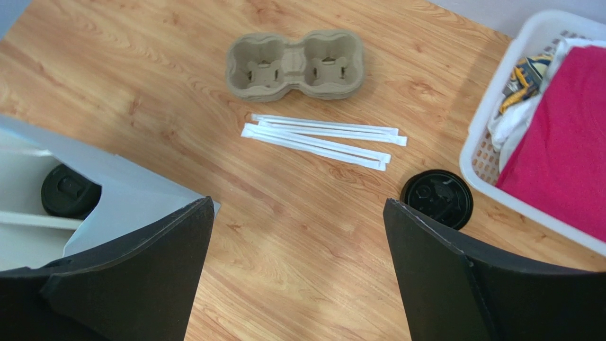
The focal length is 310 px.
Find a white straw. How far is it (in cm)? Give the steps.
Pixel: (386, 130)
Endpoints: (251, 117), (397, 132)
Apparent span = √((397 - 251)² + (132 - 117)²) = 147 px
Actual span ≈ 24.1 cm
Distance = focal length · actual span / apparent span = 310 · 24.1 / 147 = 50.8 cm
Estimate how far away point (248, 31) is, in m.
0.55
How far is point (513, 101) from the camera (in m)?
0.43
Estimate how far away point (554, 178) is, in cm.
37.1
